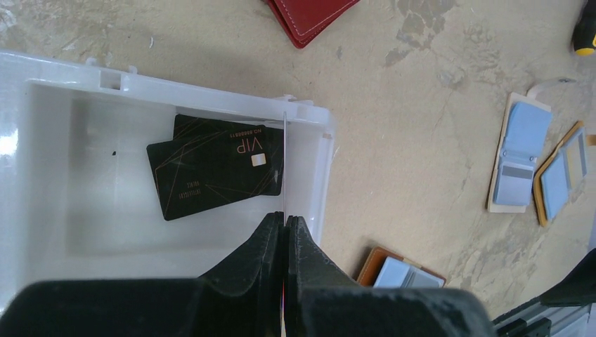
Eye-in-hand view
the dark credit card at column 211, row 166 len - 8.1 cm
the dark credit card at column 211, row 166 depth value - 21.4 cm
the screwdriver at column 582, row 31 to the dark credit card at column 211, row 166 dist - 54.3 cm
the dark credit card at column 211, row 166 physical width - 5.3 cm
the screwdriver observed depth - 42.5 cm
